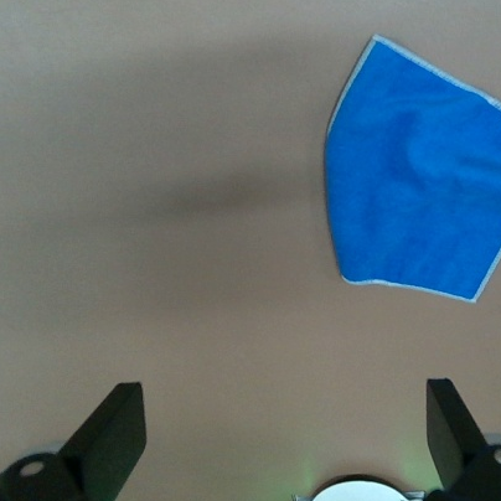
- sideways and up-down end effector shift to the limp blue cloth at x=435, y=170 (cm; count right and down as positive): (12.3, -6.6)
- the limp blue cloth range from camera (cm): 44.8
